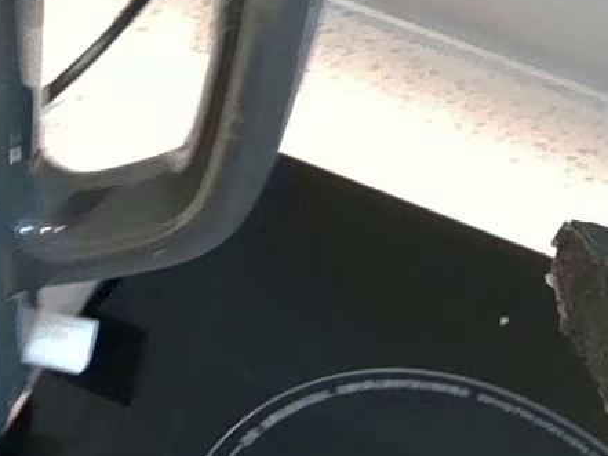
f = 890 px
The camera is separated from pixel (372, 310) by 13.1 inches.
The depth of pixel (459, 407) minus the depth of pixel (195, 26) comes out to -3.9 inches.
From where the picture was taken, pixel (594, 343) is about 4.6 inches away.
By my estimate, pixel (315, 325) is 12.6 inches from the camera.
